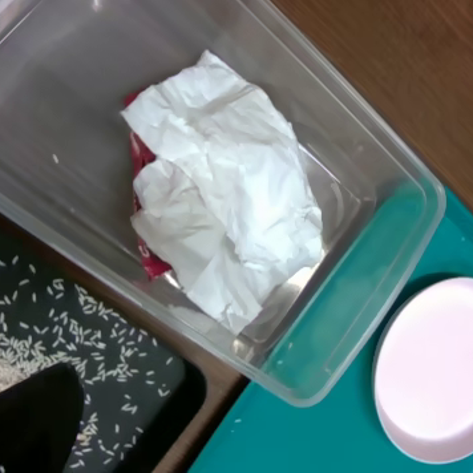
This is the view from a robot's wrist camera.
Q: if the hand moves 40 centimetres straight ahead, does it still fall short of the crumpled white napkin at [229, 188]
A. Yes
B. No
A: B
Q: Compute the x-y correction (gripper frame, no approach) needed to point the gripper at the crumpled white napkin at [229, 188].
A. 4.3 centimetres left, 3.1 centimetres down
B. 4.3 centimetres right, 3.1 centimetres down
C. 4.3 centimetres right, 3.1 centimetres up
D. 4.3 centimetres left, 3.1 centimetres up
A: A
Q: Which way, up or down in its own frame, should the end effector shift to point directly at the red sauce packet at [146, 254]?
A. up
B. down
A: B
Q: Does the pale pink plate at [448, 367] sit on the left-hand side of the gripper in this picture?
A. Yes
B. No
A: B
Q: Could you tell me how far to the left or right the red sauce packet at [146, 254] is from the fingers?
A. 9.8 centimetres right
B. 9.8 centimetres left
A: B
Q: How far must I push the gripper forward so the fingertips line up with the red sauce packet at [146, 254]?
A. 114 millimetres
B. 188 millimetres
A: B
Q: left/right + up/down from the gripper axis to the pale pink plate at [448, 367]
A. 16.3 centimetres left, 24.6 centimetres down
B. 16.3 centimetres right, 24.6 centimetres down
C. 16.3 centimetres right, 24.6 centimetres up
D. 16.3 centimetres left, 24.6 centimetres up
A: B
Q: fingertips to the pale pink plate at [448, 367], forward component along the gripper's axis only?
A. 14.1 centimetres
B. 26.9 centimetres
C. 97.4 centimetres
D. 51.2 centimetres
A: B
